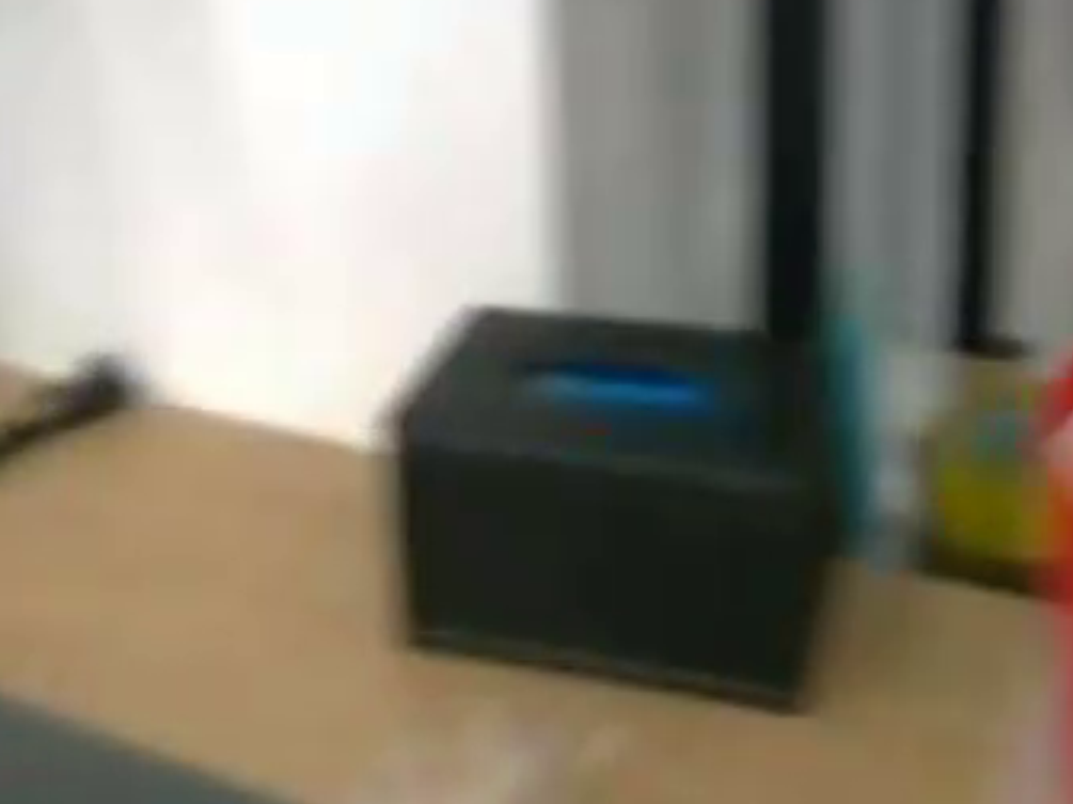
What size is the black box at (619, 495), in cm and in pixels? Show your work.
Physical size ≈ 20.4 cm
Edge pixels: (395, 457), (837, 532)
Size in pixels = √((837 - 395)² + (532 - 457)²) = 448 px
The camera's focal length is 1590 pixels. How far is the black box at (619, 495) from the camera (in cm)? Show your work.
Depth = focal length · physical size / size in pixels = 1590 · 20.4 / 448 = 72.4 cm
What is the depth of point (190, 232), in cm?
101.5
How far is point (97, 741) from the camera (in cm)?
75.7
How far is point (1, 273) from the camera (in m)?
1.131
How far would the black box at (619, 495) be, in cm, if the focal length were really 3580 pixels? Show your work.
Depth = focal length · physical size / size in pixels = 3580 · 20.4 / 448 = 163.0 cm
